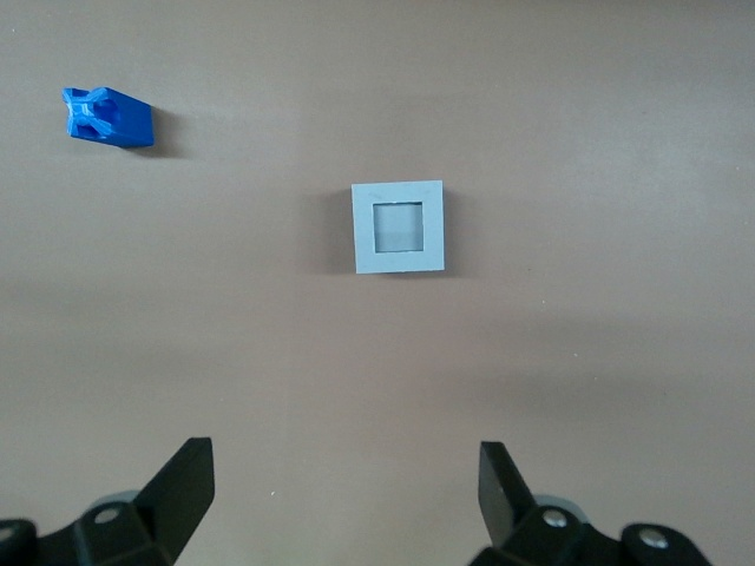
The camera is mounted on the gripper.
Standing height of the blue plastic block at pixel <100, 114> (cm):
8.8
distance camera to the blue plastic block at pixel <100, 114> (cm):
43.7
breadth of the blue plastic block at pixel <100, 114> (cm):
5.4
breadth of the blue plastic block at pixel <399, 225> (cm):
8.9
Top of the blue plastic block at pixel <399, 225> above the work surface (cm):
7.9
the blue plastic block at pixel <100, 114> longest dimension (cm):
8.8
